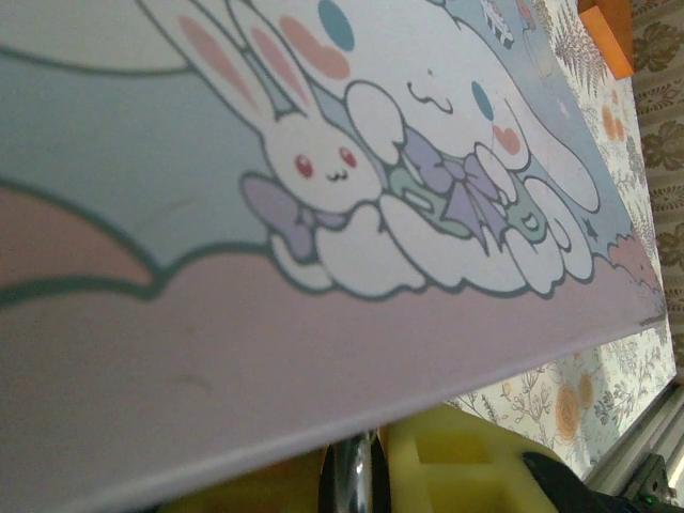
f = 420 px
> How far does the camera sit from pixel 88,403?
In this image, the depth of pixel 88,403 is roughly 3.5 centimeters.
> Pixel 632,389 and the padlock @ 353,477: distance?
The distance from pixel 632,389 to the padlock @ 353,477 is 46.0 centimeters.
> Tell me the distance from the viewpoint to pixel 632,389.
From where the picture was taken, pixel 632,389 is about 40.4 centimeters away.
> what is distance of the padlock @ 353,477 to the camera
The depth of the padlock @ 353,477 is 5.3 centimeters.
